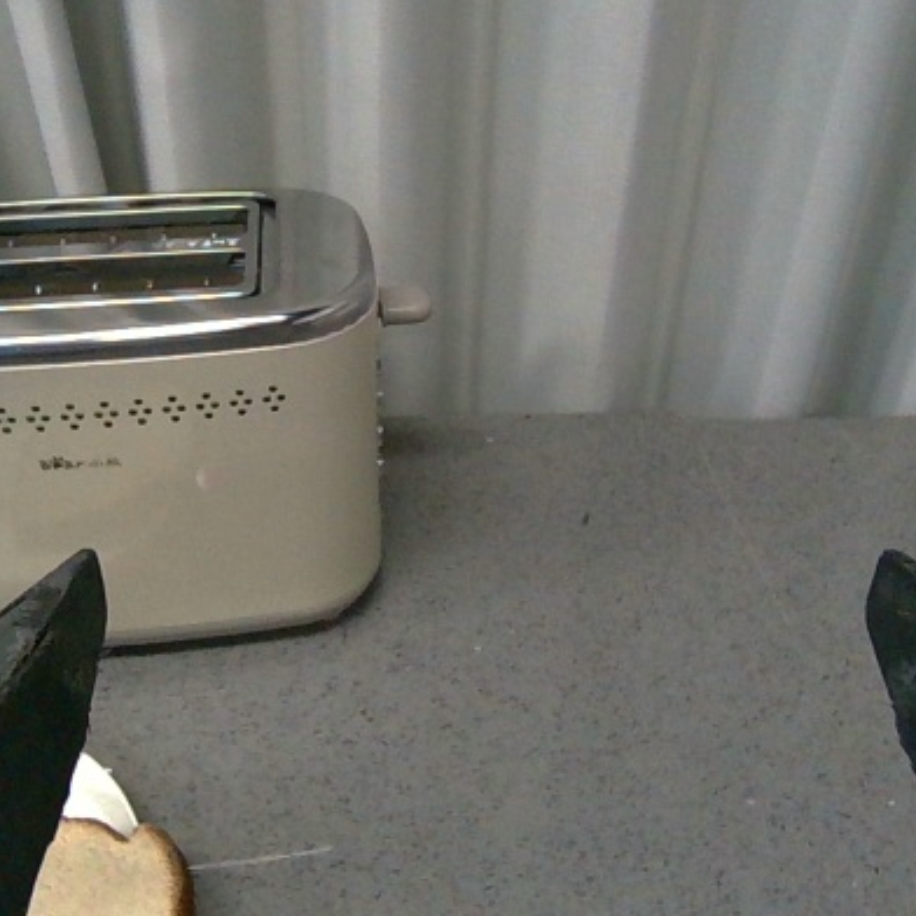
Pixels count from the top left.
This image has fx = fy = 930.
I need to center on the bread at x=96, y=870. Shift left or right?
left
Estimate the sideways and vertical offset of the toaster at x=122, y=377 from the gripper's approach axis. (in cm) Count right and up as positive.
(-11.3, -11.5)
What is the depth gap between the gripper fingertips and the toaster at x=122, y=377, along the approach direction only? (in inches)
9.2
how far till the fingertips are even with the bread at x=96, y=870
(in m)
0.118
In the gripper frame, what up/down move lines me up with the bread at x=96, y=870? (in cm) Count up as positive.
-25.0
